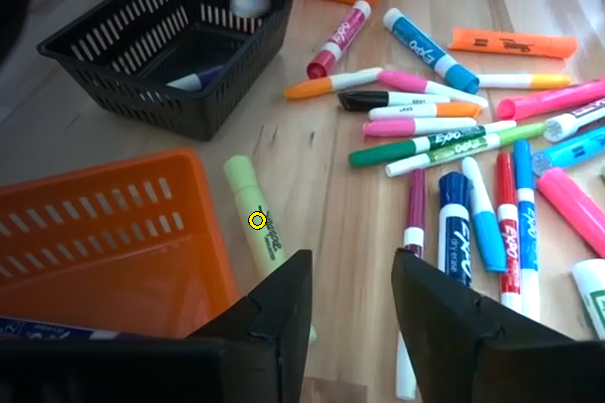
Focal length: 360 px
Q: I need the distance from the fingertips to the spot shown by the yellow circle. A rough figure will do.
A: about 10 centimetres
